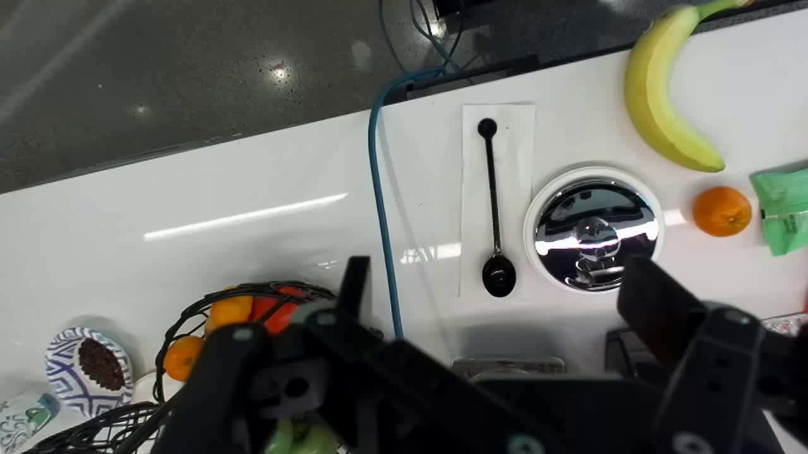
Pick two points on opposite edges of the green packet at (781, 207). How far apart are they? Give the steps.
Actual size ≈ 8.7 cm
Edge pixels: (778, 170), (787, 254)
Size in pixels = √((787 - 778)² + (254 - 170)²) = 84 px
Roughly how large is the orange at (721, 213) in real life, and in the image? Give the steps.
Actual size ≈ 5.2 cm
Edge pixels: (719, 187), (723, 237)
Size in pixels = √((723 - 719)² + (237 - 187)²) = 50 px
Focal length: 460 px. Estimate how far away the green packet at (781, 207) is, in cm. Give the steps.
Depth = focal length × actual size / size in pixels = 460 × 8.7 / 84 = 47.6 cm
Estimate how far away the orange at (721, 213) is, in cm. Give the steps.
Depth = focal length × actual size / size in pixels = 460 × 5.2 / 50 = 47.8 cm
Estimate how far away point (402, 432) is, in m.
0.093
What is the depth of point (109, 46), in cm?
148.4
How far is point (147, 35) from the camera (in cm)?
144.9
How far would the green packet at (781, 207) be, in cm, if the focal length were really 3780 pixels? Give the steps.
Depth = focal length × actual size / size in pixels = 3780 × 8.7 / 84 = 391.5 cm
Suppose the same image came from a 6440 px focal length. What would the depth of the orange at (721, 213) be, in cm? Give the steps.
Depth = focal length × actual size / size in pixels = 6440 × 5.2 / 50 = 669.8 cm
